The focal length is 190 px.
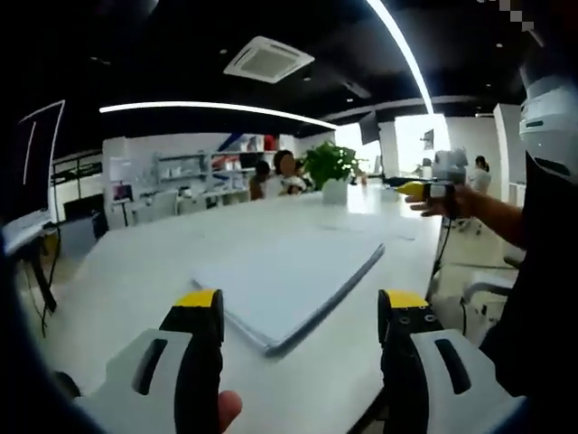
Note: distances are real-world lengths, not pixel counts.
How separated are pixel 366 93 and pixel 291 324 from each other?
4.83 metres

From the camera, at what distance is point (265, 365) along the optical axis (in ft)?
0.42

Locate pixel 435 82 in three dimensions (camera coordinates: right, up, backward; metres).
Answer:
(2.910, 2.718, -2.543)

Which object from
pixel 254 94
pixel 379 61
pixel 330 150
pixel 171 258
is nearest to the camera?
pixel 171 258

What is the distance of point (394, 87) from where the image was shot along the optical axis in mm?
3206

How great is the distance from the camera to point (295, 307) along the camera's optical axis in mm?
194

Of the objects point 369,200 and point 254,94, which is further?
point 254,94

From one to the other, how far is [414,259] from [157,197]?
218.6 cm

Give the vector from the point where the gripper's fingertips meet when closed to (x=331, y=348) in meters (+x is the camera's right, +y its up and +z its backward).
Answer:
(0.035, -0.080, -0.022)

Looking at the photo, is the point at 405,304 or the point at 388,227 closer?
the point at 405,304

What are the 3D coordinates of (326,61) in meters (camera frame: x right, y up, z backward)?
(0.462, 2.455, -2.395)

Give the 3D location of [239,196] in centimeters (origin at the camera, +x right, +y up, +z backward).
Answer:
(-123.0, 31.0, -389.2)

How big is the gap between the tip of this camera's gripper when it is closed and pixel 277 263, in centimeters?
19.8

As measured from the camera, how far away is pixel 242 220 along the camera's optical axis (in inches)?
29.49

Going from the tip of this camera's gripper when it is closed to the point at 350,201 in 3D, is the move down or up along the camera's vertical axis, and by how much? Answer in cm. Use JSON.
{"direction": "up", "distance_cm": 10.6}

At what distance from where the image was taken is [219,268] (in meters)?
0.30

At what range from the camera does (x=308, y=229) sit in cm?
56.0

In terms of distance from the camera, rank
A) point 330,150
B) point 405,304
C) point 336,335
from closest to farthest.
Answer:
point 405,304 < point 336,335 < point 330,150

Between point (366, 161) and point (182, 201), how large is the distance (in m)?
2.50

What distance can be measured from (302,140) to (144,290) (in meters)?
6.89

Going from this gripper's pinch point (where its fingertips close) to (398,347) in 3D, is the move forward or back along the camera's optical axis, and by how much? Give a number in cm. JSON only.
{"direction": "back", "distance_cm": 7.0}

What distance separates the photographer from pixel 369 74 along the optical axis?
278.6 centimetres

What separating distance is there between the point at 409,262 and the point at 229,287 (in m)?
0.30

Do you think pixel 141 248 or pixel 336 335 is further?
pixel 141 248

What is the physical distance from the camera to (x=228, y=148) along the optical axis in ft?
17.42

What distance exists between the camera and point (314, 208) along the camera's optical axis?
0.90 m

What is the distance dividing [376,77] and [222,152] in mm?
4479
